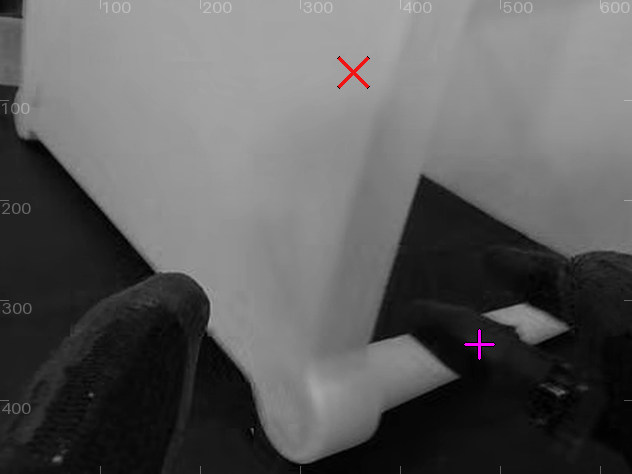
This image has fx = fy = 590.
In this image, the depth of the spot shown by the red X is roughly 8.1in.
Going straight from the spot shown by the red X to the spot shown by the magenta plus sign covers 4.3in.
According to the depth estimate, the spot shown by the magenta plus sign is 8.5in from the camera.
